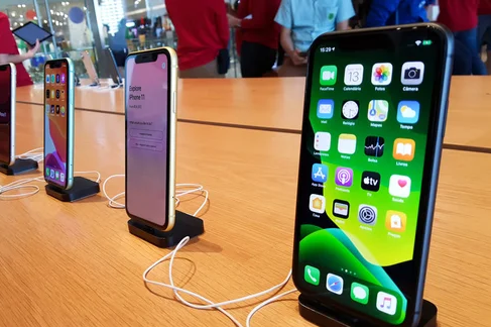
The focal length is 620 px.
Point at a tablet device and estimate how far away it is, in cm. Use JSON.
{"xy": [31, 33], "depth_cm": 280.9}
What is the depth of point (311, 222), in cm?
58.3
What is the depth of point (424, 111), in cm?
52.4
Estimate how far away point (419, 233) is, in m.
0.531
